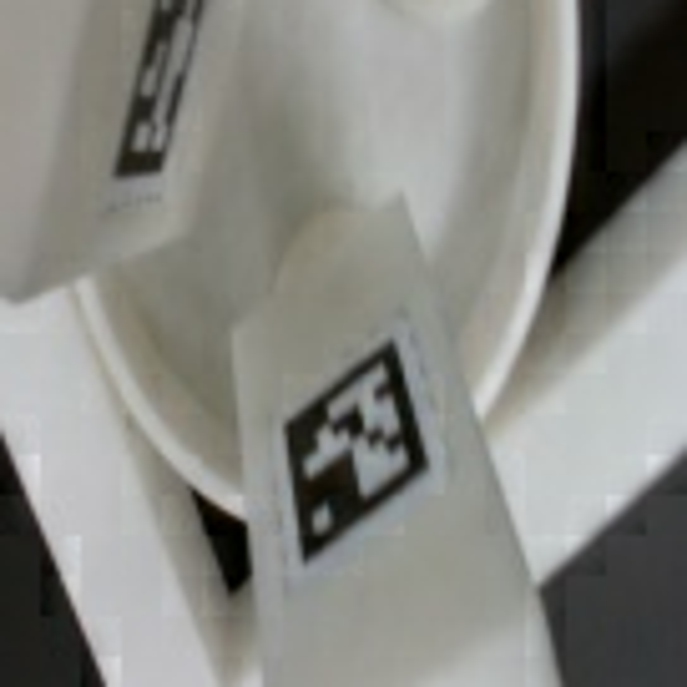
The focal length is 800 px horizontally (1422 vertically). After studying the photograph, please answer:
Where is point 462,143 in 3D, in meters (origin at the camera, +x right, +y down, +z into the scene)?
(0.025, -0.024, 0.174)

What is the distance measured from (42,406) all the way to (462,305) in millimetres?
87

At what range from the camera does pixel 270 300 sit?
0.479 ft

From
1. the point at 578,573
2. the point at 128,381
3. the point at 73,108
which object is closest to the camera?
the point at 73,108

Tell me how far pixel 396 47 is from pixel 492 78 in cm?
2.0

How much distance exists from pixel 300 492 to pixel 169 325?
2.56 inches

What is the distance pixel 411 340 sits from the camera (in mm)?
126

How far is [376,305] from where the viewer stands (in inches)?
5.26

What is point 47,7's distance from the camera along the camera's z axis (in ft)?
0.28

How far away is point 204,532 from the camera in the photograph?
189mm

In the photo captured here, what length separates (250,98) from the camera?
0.554 ft

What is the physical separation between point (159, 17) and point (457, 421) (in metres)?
0.05

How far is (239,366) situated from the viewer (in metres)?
0.14

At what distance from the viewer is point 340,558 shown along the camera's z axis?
0.11 m

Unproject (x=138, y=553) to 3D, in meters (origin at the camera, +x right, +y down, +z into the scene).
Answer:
(-0.042, 0.024, 0.161)

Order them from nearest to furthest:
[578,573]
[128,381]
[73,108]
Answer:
[73,108] → [128,381] → [578,573]

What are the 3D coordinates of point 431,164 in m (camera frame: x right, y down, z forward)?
(0.019, -0.022, 0.175)

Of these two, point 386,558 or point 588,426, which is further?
point 588,426

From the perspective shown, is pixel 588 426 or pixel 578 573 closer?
pixel 588 426

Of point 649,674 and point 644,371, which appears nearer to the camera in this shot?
point 644,371

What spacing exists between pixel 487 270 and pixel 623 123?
41 mm

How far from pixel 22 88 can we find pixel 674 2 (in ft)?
0.49

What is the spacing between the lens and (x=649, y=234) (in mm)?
174
